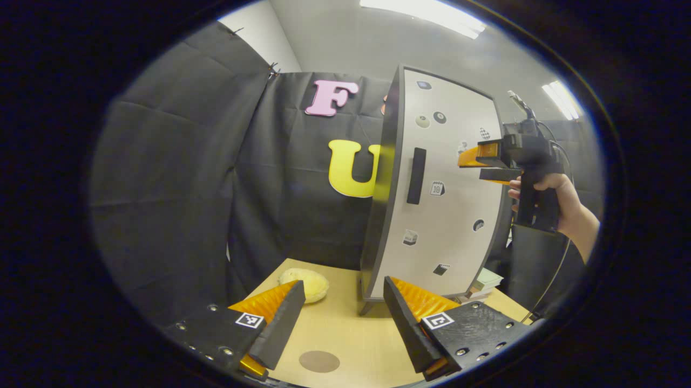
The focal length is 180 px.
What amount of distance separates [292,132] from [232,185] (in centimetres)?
45.3

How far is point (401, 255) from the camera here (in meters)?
0.422

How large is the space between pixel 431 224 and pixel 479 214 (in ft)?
0.580

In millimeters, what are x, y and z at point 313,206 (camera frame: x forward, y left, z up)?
(846, 157, -61)

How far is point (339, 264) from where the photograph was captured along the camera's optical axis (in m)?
0.869

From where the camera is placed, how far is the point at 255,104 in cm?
76.9

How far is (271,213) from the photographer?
0.830 m

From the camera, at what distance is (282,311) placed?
0.084m

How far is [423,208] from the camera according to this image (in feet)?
1.334

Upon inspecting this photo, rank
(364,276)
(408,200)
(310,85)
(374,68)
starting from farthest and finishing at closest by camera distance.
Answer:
1. (374,68)
2. (310,85)
3. (364,276)
4. (408,200)

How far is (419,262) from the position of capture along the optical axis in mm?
422

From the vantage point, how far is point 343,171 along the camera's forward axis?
84.5 cm

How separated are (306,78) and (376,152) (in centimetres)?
72.3

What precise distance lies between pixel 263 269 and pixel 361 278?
0.607 meters

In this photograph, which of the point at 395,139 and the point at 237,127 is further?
the point at 237,127

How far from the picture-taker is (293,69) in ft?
5.329

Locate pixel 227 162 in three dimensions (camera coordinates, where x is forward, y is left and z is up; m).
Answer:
(0.700, 0.584, 0.189)

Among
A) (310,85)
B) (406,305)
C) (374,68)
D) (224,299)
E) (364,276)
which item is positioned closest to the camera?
(406,305)

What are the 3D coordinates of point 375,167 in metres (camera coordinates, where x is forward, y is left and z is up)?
(0.848, -0.154, 0.164)

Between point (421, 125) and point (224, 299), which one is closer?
point (421, 125)

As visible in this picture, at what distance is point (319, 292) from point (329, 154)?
71.5 cm

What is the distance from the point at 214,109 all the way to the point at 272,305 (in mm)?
912
